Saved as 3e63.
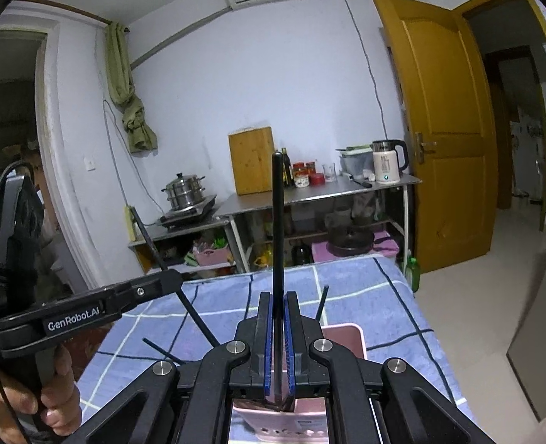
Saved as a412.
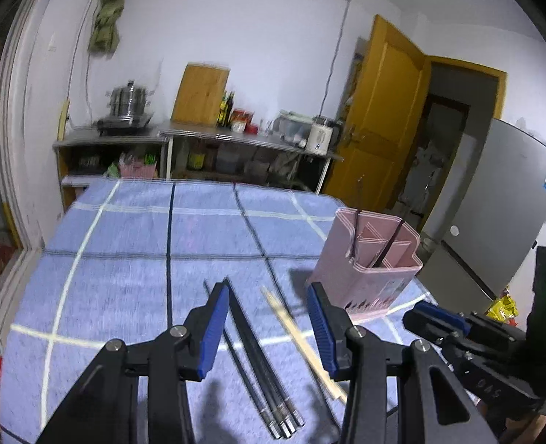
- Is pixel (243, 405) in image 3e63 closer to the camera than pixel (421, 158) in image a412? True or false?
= True.
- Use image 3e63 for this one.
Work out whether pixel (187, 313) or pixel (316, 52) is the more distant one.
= pixel (316, 52)
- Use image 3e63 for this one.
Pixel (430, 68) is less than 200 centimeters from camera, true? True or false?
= True.
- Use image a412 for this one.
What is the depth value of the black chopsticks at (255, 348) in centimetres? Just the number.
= 24.0
